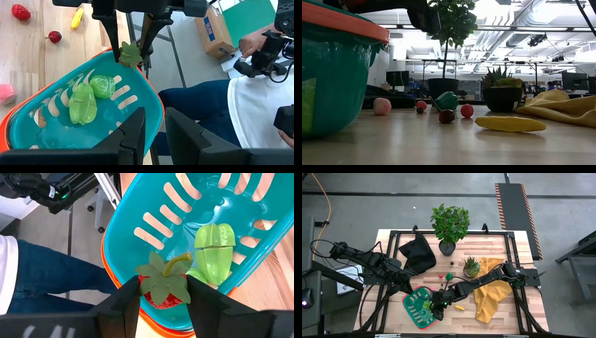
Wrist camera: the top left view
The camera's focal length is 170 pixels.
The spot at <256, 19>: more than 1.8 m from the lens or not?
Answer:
Yep
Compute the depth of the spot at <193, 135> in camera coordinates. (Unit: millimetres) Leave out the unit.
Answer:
68
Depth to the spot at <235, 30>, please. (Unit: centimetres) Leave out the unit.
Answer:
313.1
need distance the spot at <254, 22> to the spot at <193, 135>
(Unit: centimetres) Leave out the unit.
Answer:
355.9
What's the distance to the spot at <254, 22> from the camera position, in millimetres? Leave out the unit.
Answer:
2928
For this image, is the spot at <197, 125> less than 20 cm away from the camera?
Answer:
Yep
